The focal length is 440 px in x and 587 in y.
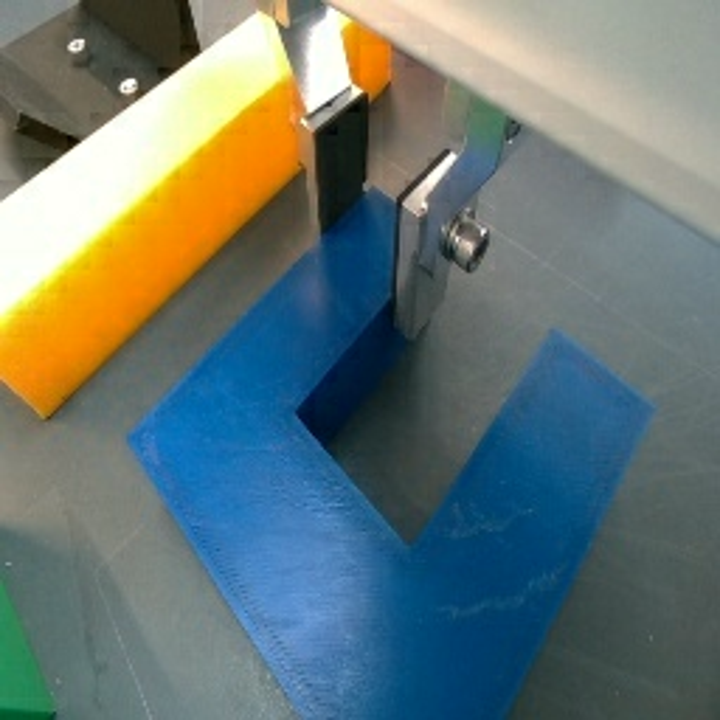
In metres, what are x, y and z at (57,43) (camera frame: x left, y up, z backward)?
(0.170, 0.137, -0.252)

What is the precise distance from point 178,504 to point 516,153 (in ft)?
0.596

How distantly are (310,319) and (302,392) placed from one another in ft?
0.068

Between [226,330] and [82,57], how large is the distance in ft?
0.552

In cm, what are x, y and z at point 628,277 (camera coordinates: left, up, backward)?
(-10.9, 2.4, -17.1)

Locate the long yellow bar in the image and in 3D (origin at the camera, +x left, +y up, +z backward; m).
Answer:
[142,215], at (0.073, 0.038, -0.152)

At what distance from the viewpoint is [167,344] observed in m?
0.168

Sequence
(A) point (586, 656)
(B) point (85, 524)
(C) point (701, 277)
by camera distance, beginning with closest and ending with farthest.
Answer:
(A) point (586, 656) → (B) point (85, 524) → (C) point (701, 277)

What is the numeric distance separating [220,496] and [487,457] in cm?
7.4

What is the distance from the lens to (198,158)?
16.0 cm

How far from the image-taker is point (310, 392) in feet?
0.433

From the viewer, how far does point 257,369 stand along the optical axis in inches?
5.36

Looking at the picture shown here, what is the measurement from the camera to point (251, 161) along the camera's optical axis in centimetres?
18.0

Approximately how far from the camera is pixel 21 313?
0.438ft

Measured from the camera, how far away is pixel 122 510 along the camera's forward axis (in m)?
0.141

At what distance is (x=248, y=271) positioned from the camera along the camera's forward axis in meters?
0.181

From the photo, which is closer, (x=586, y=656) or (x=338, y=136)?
(x=586, y=656)

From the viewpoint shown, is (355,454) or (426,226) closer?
(426,226)
